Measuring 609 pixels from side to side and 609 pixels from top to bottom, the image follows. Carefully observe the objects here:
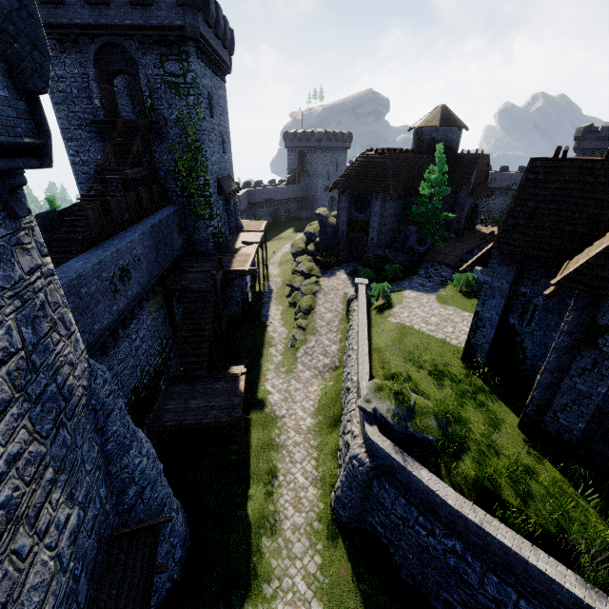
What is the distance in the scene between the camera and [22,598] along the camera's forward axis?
4.93 meters

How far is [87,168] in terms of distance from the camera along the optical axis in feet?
72.6

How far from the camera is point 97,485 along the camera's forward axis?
7.84m

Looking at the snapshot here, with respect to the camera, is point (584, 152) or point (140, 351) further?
point (584, 152)

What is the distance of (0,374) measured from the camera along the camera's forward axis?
504 cm

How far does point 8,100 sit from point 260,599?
15527 mm

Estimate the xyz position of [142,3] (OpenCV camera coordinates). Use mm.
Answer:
(-9374, -17401, 17594)

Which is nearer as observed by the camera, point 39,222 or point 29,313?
point 29,313

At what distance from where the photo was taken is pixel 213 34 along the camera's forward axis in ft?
72.6

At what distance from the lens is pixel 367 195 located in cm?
2948

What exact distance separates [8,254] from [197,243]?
19.9 meters

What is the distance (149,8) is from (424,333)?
2490 centimetres

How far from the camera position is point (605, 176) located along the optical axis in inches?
423

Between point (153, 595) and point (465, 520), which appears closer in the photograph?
point (465, 520)

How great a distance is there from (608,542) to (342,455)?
335 inches

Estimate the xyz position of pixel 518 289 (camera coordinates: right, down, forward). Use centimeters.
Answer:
(890, -61, 1269)

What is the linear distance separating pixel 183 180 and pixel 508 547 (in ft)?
84.0

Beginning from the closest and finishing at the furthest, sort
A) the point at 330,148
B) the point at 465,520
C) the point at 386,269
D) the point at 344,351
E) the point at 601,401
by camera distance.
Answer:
the point at 465,520, the point at 601,401, the point at 344,351, the point at 386,269, the point at 330,148

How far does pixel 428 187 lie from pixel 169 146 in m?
21.9

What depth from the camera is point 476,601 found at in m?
8.67

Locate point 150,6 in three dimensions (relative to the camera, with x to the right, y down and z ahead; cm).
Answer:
(-901, -1748, 1784)

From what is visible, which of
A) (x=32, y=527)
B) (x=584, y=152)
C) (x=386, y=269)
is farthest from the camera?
(x=584, y=152)

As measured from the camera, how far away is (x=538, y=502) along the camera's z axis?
29.9 feet
